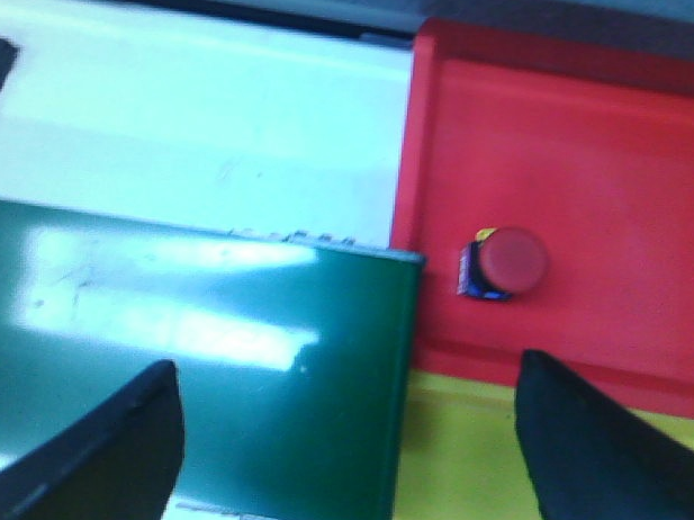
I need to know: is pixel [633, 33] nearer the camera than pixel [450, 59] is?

Yes

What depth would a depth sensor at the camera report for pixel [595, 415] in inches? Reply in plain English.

Along the camera's viewing axis, pixel [595, 415] is 3.5 in out.

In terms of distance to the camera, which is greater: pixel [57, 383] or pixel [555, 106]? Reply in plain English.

Of pixel [57, 383] and pixel [555, 106], the one farther from the camera is pixel [555, 106].

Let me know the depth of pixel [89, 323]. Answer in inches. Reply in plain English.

From where the picture was taken, pixel [89, 323] is about 11.9 in away.

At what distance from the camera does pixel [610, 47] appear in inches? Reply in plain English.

The camera sees pixel [610, 47] at a depth of 14.4 in.

